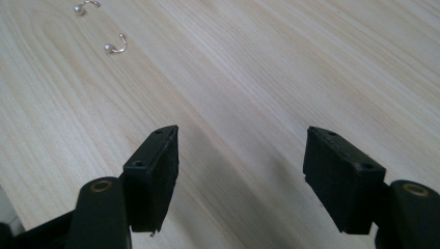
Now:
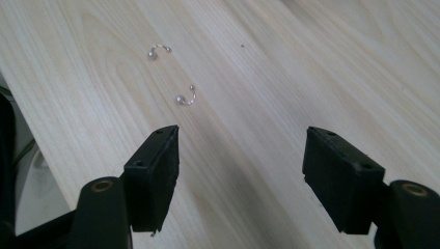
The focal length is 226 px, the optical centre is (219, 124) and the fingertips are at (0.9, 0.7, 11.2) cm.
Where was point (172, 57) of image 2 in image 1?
[101, 11]
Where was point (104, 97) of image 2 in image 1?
[30, 56]
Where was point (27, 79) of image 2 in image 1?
out of view
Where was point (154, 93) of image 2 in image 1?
[83, 47]
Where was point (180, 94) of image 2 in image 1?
[109, 43]
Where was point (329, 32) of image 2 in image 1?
out of view
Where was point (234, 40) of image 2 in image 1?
out of view
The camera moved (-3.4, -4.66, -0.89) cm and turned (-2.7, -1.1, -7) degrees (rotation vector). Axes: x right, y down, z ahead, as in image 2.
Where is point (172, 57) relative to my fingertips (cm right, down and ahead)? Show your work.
Match in image 1: (101, 11)
Lens distortion: small
Without the rotation = (101, 11) rotated by (2.7, 1.1, 7) degrees = (119, -15)
Shift in y = -15 − 57 = -72 px
Pixels from centre = -15 − 124 = -139 px
Depth = (focal length × move down − pixels from centre × move ahead) ÷ shift = (226 × (-4.66) − (-139) × (-0.89)) ÷ (-72) = (-1053.16 − 123.71) ÷ (-72) = -1176.87 ÷ (-72) = 16.3 cm
Right of the camera = (x − centre x) × depth ÷ focal length = (172 − 219) × 16.3 ÷ 226 = -3.4 cm
Down from the camera = (y − centre y) × depth ÷ focal length = (57 − 124) × 16.3 ÷ 226 = -4.8 cm
Offset = (right, down, depth) − fingertips = (-3.4, -4.8, 16.3) − (0.9, 0.7, 11.2) = (-4.3, -5.5, 5.1) cm
Between the fingers? no
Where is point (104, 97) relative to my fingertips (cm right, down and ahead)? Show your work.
Match in image 1: (30, 56)
Lens distortion: small
Without the rotation = (30, 56) rotated by (2.7, 1.1, 7) degrees = (44, 23)
Shift in y = 23 − 97 = -74 px
Pixels from centre = 23 − 124 = -101 px
Depth = (focal length × move down − pixels from centre × move ahead) ÷ shift = (226 × (-4.66) − (-101) × (-0.89)) ÷ (-74) = (-1053.16 − 89.89) ÷ (-74) = -1143.05 ÷ (-74) = 15.4 cm
Right of the camera = (x − centre x) × depth ÷ focal length = (104 − 219) × 15.4 ÷ 226 = -7.8 cm
Down from the camera = (y − centre y) × depth ÷ focal length = (97 − 124) × 15.4 ÷ 226 = -1.8 cm
Offset = (right, down, depth) − fingertips = (-7.8, -1.8, 15.4) − (0.9, 0.7, 11.2) = (-8.7, -2.5, 4.2) cm
Between the fingers? no
